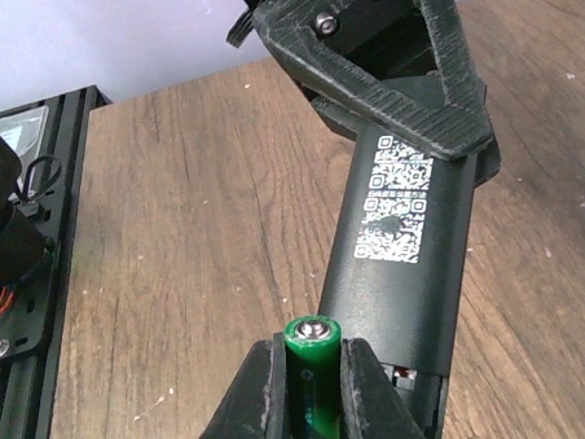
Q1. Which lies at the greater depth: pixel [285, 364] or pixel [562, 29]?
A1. pixel [562, 29]

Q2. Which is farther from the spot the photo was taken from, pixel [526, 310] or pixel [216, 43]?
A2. pixel [216, 43]

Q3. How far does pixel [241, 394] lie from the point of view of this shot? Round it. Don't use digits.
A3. seven centimetres

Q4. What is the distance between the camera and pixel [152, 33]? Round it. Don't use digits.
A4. sixty-seven centimetres

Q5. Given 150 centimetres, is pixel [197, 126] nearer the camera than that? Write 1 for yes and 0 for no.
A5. 1

